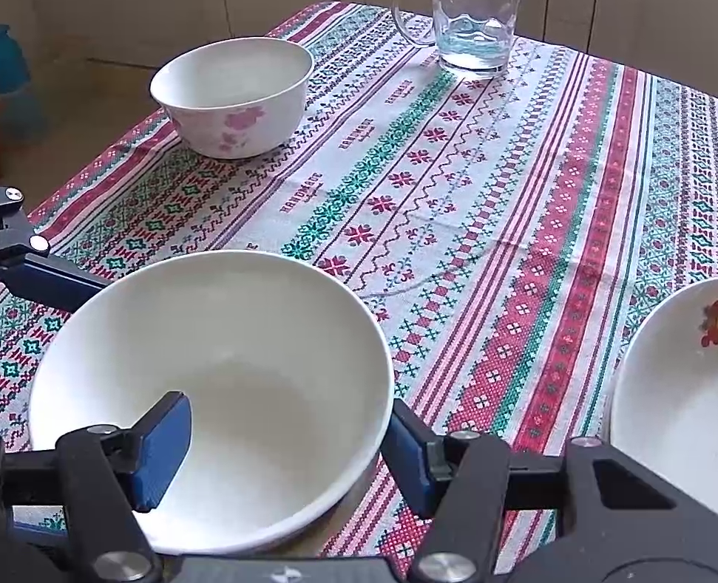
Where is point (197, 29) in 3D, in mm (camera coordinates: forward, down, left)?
(1272, -684, 402)

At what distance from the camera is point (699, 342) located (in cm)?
21.8

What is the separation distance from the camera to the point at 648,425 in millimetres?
209

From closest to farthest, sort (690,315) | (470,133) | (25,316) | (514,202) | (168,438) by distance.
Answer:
1. (168,438)
2. (690,315)
3. (25,316)
4. (514,202)
5. (470,133)

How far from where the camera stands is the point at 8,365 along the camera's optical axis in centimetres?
25.2

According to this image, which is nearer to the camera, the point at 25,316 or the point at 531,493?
the point at 531,493

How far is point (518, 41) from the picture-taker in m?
0.483

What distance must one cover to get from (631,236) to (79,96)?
5.581 feet

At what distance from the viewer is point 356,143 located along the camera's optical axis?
0.367 meters

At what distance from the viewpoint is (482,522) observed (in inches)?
2.84

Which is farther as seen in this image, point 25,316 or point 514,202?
point 514,202

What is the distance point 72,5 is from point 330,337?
68.57 inches

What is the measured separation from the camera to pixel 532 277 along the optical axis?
284mm

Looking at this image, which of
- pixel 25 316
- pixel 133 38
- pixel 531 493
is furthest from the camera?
pixel 133 38

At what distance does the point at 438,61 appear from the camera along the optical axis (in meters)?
0.453

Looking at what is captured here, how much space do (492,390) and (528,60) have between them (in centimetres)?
34.6

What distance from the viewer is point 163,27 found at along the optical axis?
131.6cm

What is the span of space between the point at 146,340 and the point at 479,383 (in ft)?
0.477

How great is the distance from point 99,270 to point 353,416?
0.703ft

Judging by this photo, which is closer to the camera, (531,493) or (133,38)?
(531,493)

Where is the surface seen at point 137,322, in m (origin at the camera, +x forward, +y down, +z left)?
(0.169, 0.010, 0.071)

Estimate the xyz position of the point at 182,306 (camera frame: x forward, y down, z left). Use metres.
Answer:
(0.174, 0.005, 0.057)

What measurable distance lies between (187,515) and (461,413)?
126 millimetres
